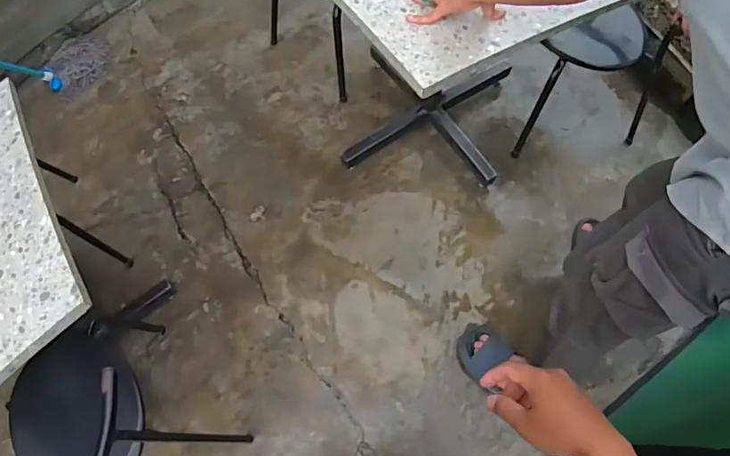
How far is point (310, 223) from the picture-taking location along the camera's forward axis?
5.368 feet

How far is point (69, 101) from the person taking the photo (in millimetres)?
1805

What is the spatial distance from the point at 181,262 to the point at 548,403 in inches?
53.23

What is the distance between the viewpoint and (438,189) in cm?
167.1

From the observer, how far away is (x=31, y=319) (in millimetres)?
754

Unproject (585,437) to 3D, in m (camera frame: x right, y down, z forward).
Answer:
(0.201, 0.187, 0.443)

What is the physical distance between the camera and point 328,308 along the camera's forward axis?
1.543m

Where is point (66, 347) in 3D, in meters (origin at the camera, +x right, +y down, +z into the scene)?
(-0.675, 0.228, 1.074)

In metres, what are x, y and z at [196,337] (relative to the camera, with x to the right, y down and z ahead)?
(-0.494, 0.299, 1.517)

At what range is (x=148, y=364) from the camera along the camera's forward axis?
1.473m

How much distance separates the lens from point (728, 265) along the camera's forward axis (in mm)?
596

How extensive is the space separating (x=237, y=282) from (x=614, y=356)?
3.762 feet

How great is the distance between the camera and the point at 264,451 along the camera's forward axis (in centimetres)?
142.5

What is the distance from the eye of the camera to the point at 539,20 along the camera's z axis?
36.73 inches

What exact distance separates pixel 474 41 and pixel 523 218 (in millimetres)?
834

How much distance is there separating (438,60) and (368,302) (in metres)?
0.823
